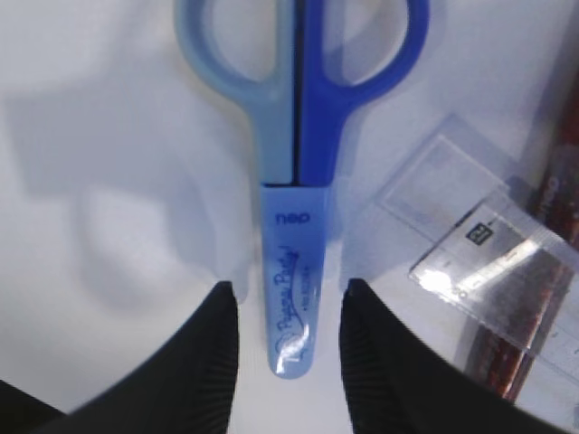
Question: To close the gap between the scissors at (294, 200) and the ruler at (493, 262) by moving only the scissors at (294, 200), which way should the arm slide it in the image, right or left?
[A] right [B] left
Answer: [A] right

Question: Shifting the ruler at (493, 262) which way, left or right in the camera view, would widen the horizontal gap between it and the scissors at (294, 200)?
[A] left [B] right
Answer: [B] right

